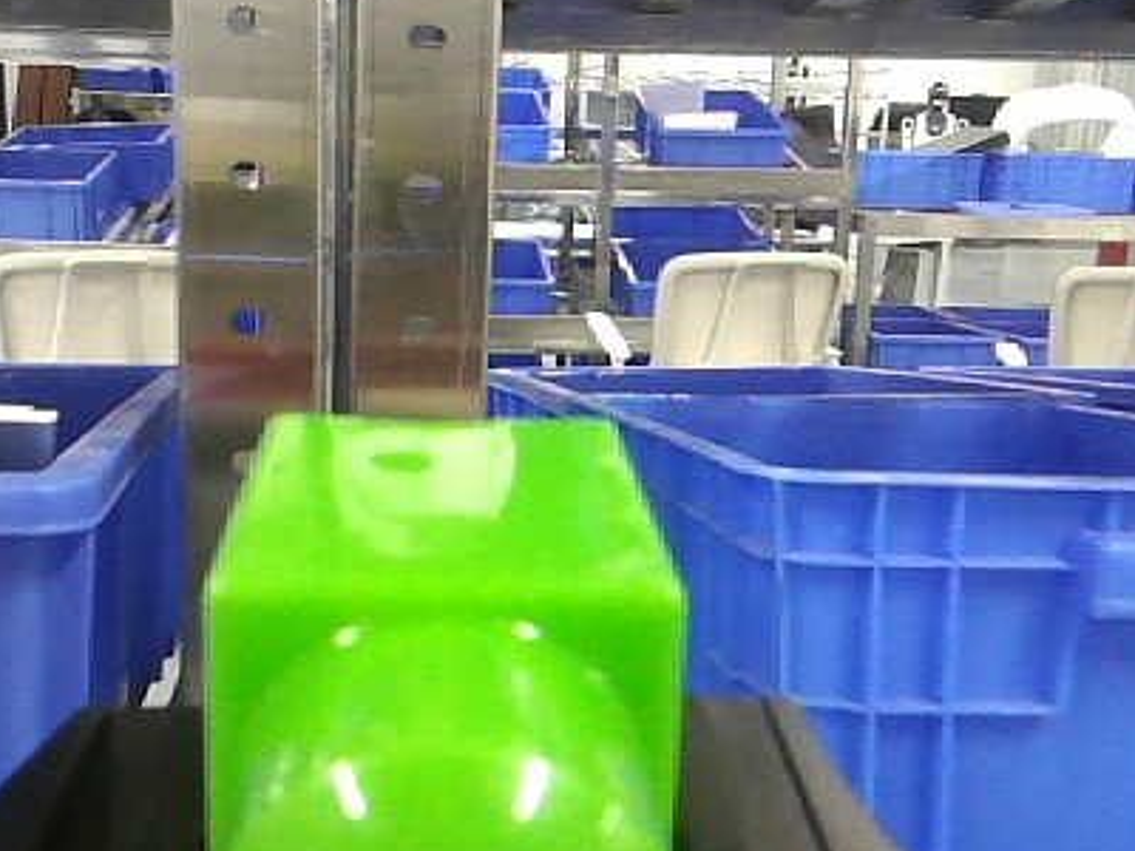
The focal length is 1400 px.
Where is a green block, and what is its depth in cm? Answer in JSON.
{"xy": [444, 716], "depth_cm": 7.8}
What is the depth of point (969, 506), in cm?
42.8
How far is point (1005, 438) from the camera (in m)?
1.076
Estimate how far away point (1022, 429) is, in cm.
106.8
